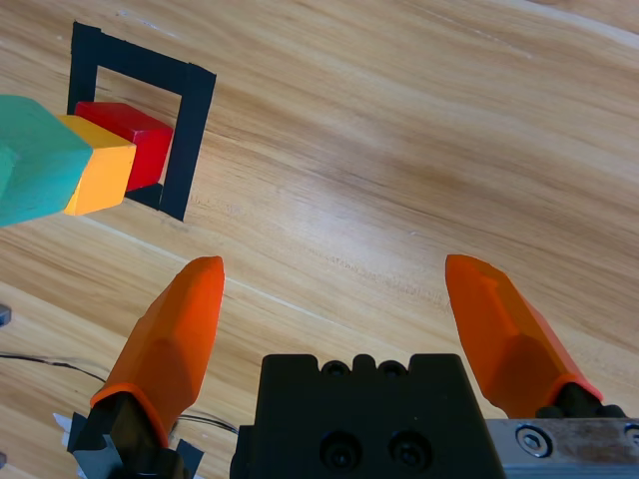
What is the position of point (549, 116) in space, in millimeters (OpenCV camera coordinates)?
(126, -72, 213)

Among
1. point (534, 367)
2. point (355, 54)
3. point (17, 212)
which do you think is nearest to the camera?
point (534, 367)

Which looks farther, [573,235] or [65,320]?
[65,320]

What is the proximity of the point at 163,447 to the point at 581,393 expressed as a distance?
9.7cm

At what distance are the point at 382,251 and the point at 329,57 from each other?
12.3 cm

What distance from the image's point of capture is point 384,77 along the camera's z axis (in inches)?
8.80

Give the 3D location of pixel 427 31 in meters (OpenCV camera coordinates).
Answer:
(0.059, -0.118, 0.212)

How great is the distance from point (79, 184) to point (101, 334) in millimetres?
185

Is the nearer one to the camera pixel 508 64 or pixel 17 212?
pixel 17 212

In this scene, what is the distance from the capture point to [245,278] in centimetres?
28.5

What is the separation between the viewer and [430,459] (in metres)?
0.06

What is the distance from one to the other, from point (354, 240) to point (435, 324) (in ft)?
0.26

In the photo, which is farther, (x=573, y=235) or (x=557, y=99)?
(x=573, y=235)

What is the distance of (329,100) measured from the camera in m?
0.23

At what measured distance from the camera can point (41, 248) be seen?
31.5 centimetres

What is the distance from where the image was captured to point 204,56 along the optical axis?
0.24 metres

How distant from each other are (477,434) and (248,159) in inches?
8.73

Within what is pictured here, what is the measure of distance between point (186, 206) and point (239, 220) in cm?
4.0

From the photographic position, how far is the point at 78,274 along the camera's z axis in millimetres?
315

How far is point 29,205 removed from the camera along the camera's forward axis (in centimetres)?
17.5

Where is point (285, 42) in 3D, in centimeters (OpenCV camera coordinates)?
(-2.0, -12.1, 22.9)

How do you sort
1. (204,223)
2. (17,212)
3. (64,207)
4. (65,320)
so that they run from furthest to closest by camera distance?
(65,320), (204,223), (64,207), (17,212)

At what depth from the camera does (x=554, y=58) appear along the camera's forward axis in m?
0.20
